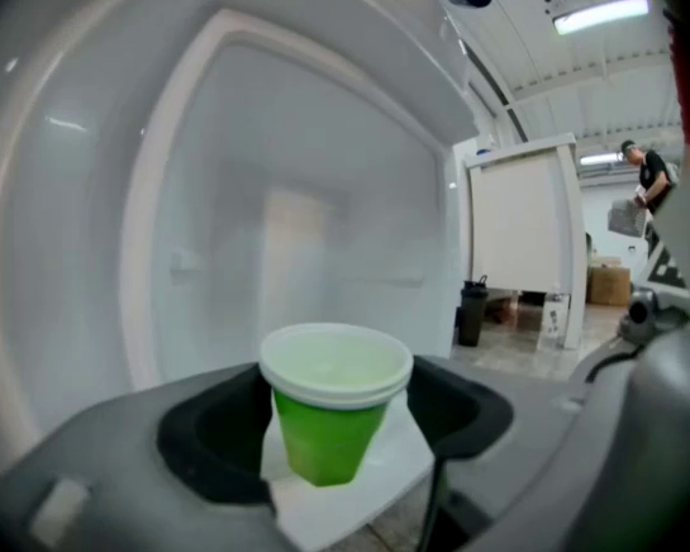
| true distance the spot at (228,285) to the spot at (488,210) | 40.2 inches. |
| true distance the spot at (458,327) to the spot at (443,208) | 21.4 inches. |
| true distance the spot at (363,317) to the spot at (361,174) | 8.0 inches. |
